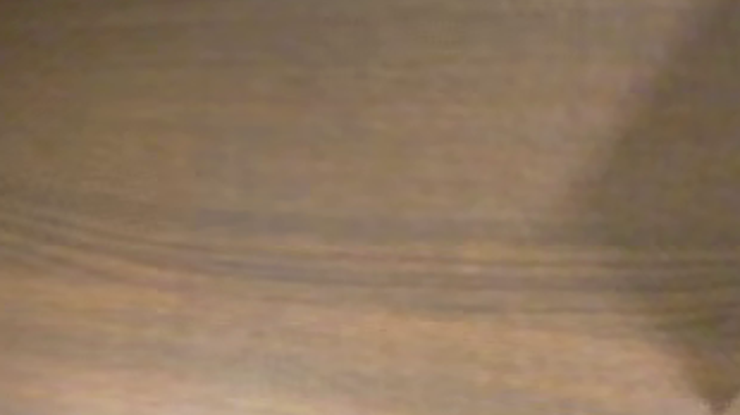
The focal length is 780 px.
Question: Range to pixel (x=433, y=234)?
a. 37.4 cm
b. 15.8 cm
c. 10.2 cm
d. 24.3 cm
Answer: a. 37.4 cm

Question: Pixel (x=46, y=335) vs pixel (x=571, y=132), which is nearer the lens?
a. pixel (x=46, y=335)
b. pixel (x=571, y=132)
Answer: b. pixel (x=571, y=132)

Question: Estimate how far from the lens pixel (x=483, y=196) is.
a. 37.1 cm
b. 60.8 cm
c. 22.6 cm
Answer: a. 37.1 cm

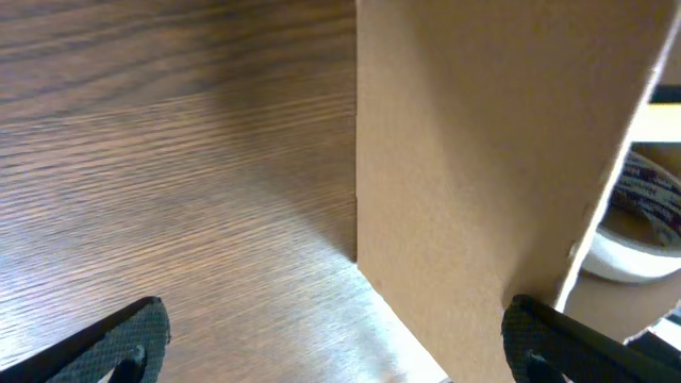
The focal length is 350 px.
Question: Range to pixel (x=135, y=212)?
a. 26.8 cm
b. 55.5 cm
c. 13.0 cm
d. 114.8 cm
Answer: c. 13.0 cm

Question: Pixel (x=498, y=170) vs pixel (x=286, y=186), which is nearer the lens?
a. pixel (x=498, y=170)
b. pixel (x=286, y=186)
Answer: a. pixel (x=498, y=170)

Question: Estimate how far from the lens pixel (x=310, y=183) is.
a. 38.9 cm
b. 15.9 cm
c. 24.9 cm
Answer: b. 15.9 cm

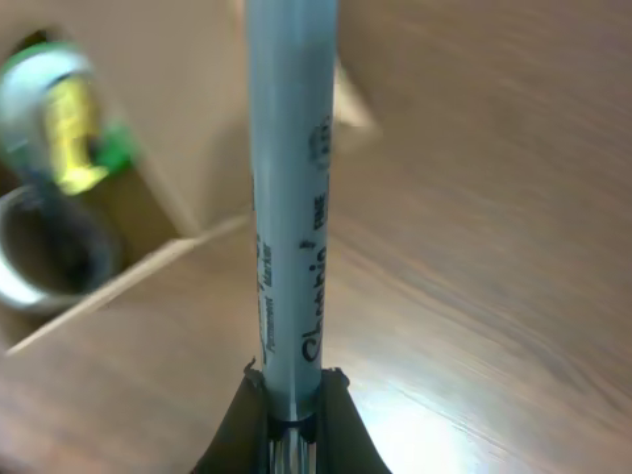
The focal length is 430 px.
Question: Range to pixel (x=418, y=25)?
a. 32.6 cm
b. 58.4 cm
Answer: a. 32.6 cm

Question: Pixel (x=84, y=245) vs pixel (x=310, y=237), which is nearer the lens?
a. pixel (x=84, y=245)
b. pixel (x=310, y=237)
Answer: b. pixel (x=310, y=237)

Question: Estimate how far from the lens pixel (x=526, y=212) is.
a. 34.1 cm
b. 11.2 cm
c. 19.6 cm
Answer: a. 34.1 cm

